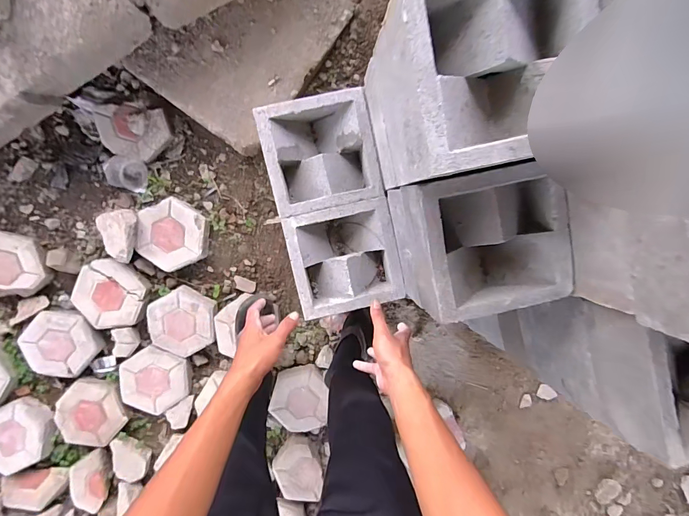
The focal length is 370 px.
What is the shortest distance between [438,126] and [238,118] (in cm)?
78.1

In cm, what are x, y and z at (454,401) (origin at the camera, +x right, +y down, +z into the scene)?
(37.8, 49.5, 126.7)

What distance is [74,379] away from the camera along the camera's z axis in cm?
115.1

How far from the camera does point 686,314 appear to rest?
14.35 inches

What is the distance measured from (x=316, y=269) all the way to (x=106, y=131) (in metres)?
0.821

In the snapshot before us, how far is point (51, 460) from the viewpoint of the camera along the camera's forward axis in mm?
1149

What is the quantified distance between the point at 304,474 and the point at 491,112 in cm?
117.9

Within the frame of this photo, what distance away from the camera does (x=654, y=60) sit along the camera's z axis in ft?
1.601

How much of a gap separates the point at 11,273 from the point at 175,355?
1.708ft

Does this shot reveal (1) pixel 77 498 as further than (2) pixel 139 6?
Yes

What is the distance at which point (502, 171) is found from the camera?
480 millimetres

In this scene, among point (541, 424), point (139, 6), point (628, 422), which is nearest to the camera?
point (628, 422)

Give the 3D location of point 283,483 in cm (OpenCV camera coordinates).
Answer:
(-19.6, 73.2, 119.3)

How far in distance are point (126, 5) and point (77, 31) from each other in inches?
5.09

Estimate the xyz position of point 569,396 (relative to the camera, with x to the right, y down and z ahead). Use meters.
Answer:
(0.381, 0.234, 0.623)

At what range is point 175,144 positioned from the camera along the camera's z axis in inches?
44.46

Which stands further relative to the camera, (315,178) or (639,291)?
(315,178)

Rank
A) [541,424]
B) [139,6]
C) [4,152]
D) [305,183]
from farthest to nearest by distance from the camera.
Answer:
[541,424] → [4,152] → [139,6] → [305,183]

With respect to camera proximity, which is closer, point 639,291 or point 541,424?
point 639,291

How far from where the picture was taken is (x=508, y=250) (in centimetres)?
54.8

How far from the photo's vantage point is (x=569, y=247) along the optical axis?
50.7cm

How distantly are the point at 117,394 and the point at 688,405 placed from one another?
1351 mm

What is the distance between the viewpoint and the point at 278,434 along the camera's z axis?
3.993 ft
